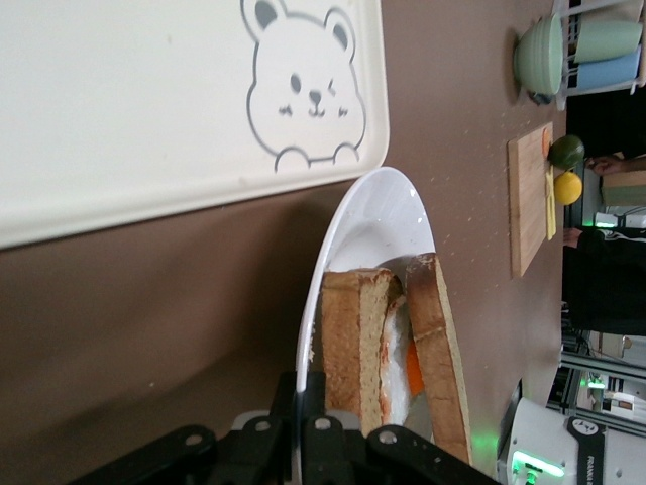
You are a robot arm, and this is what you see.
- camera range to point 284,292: 0.226 m.
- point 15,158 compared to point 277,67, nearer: Point 15,158.
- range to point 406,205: 0.250 m.
